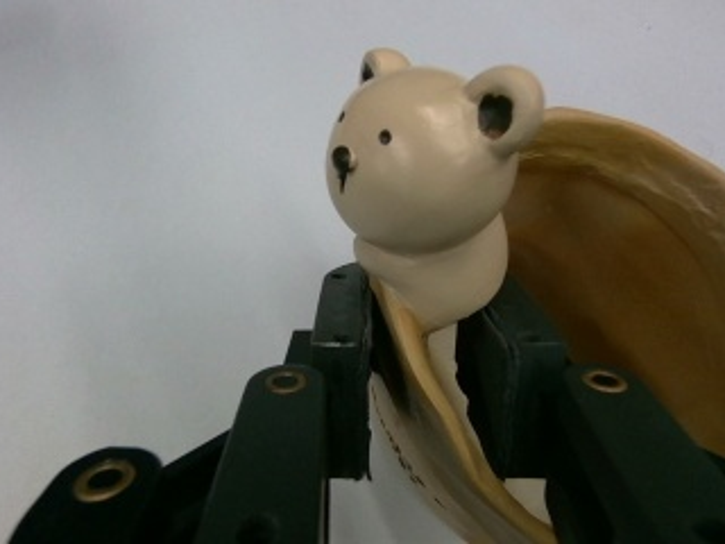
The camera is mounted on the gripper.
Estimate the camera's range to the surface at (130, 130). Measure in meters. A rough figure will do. about 0.20 meters
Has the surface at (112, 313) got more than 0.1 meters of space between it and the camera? yes
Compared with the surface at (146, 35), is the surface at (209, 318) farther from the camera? no
